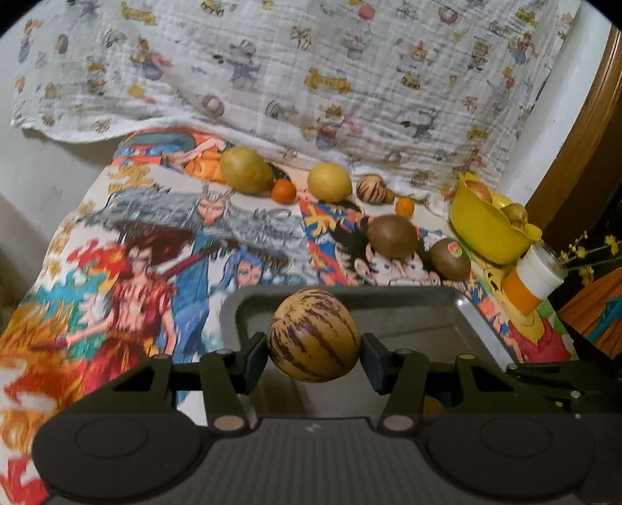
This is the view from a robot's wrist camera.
Who is nearer to the camera, the point at 533,442 or the point at 287,266?

point at 533,442

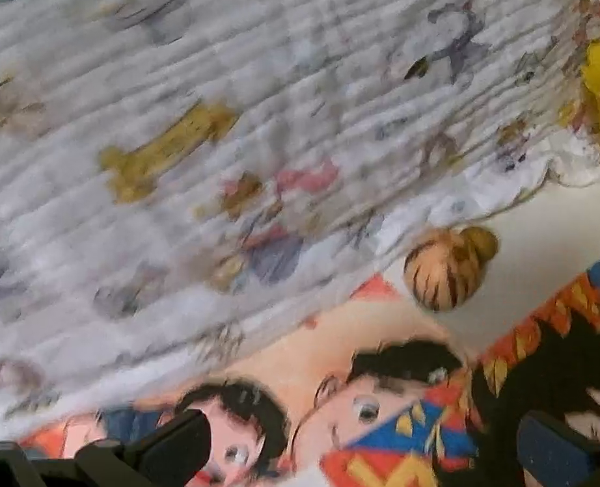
Who is nearer to the camera, the point at 243,164 or the point at 341,340?

point at 243,164

